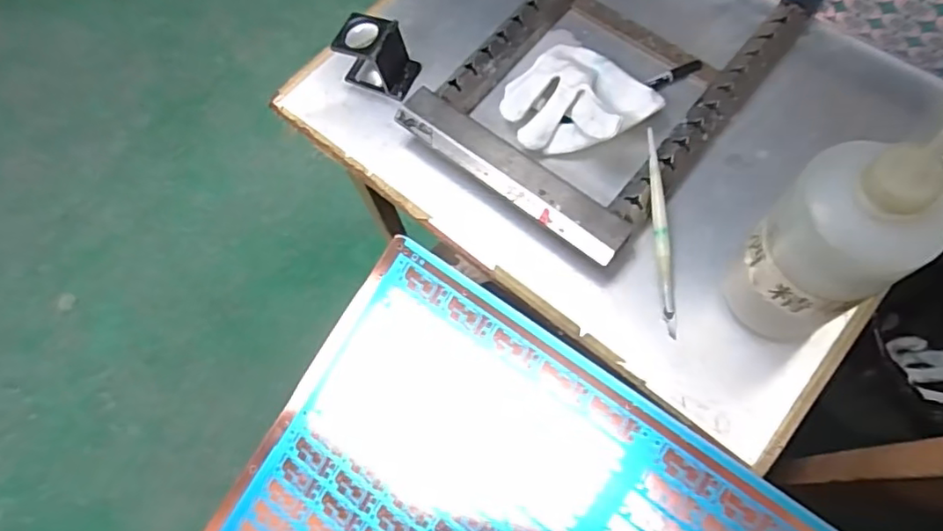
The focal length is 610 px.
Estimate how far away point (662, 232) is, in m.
0.431
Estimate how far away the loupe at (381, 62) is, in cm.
49.9
